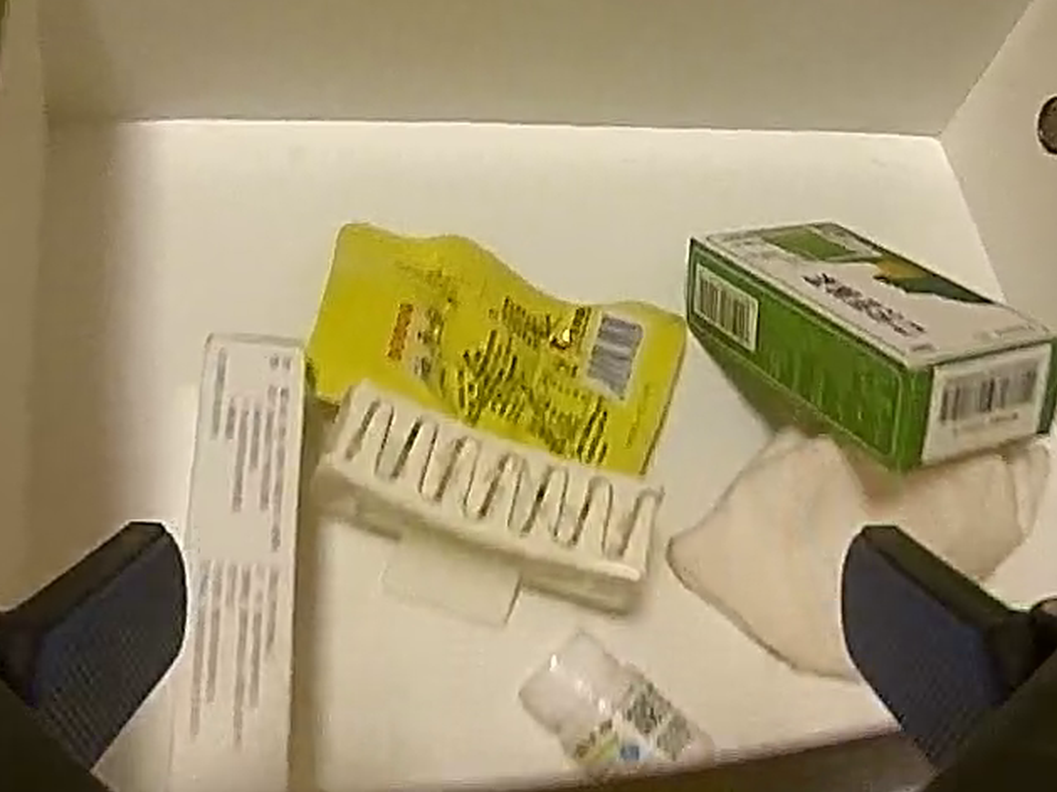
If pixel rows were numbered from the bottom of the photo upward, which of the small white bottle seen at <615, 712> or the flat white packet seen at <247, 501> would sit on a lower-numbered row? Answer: the small white bottle
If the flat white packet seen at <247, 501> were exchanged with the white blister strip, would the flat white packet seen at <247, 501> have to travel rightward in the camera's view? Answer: yes
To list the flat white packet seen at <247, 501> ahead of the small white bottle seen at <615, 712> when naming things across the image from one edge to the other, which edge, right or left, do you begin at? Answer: left
